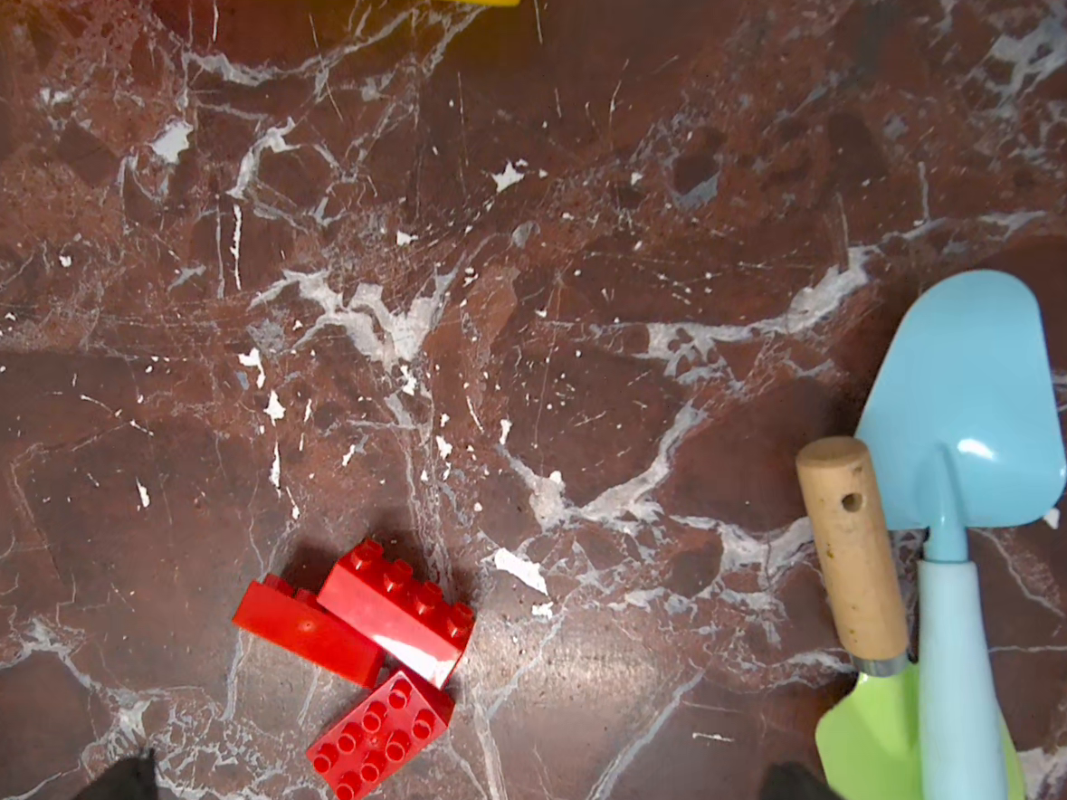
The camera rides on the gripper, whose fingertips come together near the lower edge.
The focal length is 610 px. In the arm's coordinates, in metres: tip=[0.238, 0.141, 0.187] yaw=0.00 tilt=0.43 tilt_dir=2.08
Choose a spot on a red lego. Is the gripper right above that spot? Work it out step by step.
Red lego: at (371, 591)
Spot straight below the gripper: (531, 522)
Offset right in the picture ≈ -0.063 m
Offset up in the picture ≈ -0.022 m
Picture right, in the arm's axes = (cos(yaw), sin(yaw)) = (cos(0.00), sin(0.00)) = (1.000, 0.000)
Picture up, in the arm's axes = (-sin(yaw), cos(yaw)) = (0.000, 1.000)
Move = offset right × picture right + offset up × picture up = -0.063 × (1.000, 0.000) + (-0.022) × (0.000, 1.000) = (-0.063, -0.022) m
Target = tip + move = (0.238, 0.141) + (-0.063, -0.022) = (0.175, 0.119) m
Length of the move = √((-0.063)² + (-0.022)²) = 0.067 m
Lined up (within 0.02 m)? 0.067 ≥ 0.02, so no
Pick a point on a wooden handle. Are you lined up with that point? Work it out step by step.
Wooden handle: at (835, 471)
Spot straight below the gripper: (531, 522)
Offset right in the picture ≈ 0.106 m
Offset up in the picture ≈ 0.030 m
Picture right, in the arm's axes = (cos(yaw), sin(yaw)) = (cos(0.00), sin(0.00)) = (1.000, 0.000)
Picture up, in the arm's axes = (-sin(yaw), cos(yaw)) = (0.000, 1.000)
Move = offset right × picture right + offset up × picture up = 0.106 × (1.000, 0.000) + 0.030 × (0.000, 1.000) = (0.106, 0.030) m
Target = tip + move = (0.238, 0.141) + (0.106, 0.030) = (0.344, 0.171) m
Length of the move = √(0.106² + 0.030²) = 0.110 m
Lined up (within 0.02 m)? 0.110 ≥ 0.02, so no
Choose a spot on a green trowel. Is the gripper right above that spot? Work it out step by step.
Green trowel: at (865, 735)
Spot straight below the gripper: (531, 522)
Offset right in the picture ≈ 0.134 m
Offset up in the picture ≈ -0.073 m
Picture right, in the arm's axes = (cos(yaw), sin(yaw)) = (cos(0.00), sin(0.00)) = (1.000, 0.000)
Picture up, in the arm's axes = (-sin(yaw), cos(yaw)) = (0.000, 1.000)
Move = offset right × picture right + offset up × picture up = 0.134 × (1.000, 0.000) + (-0.073) × (0.000, 1.000) = (0.134, -0.073) m
Target = tip + move = (0.238, 0.141) + (0.134, -0.073) = (0.372, 0.068) m
Length of the move = √(0.134² + (-0.073)²) = 0.153 m
Lined up (within 0.02 m)? 0.153 ≥ 0.02, so no
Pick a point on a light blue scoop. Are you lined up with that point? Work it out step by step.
Light blue scoop: at (962, 429)
Spot straight below the gripper: (531, 522)
Offset right in the picture ≈ 0.158 m
Offset up in the picture ≈ 0.042 m
Picture right, in the arm's axes = (cos(yaw), sin(yaw)) = (cos(0.00), sin(0.00)) = (1.000, 0.000)
Picture up, in the arm's axes = (-sin(yaw), cos(yaw)) = (0.000, 1.000)
Move = offset right × picture right + offset up × picture up = 0.158 × (1.000, 0.000) + 0.042 × (0.000, 1.000) = (0.158, 0.042) m
Target = tip + move = (0.238, 0.141) + (0.158, 0.042) = (0.396, 0.183) m
Length of the move = √(0.158² + 0.042²) = 0.163 m
Lined up (within 0.02 m)? 0.163 ≥ 0.02, so no
